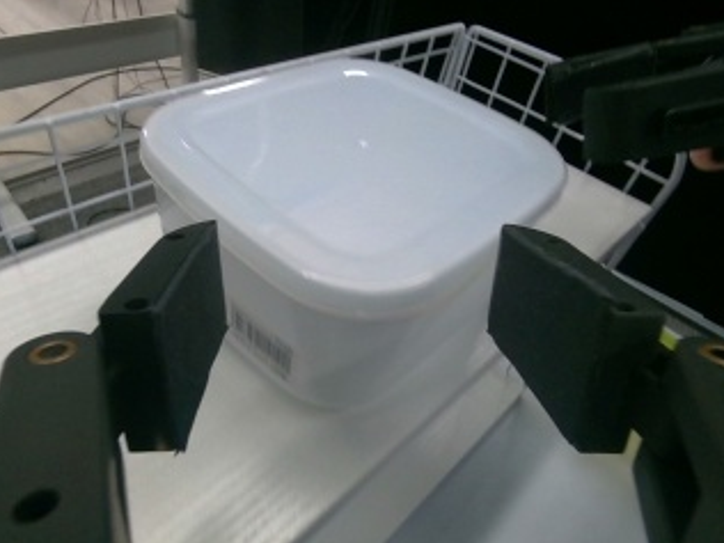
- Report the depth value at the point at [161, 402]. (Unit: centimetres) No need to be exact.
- That's 8 cm.
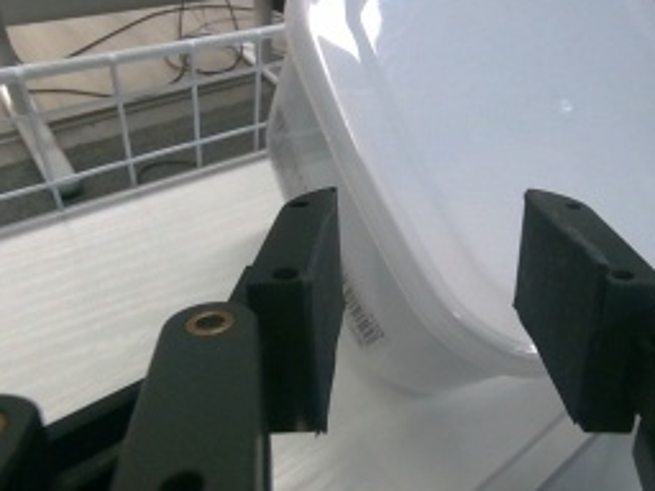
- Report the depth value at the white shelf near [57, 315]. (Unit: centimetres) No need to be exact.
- That's 41 cm.
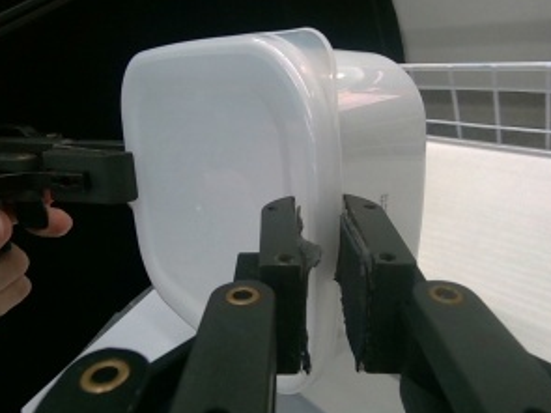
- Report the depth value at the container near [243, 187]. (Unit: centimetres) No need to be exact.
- That's 16 cm.
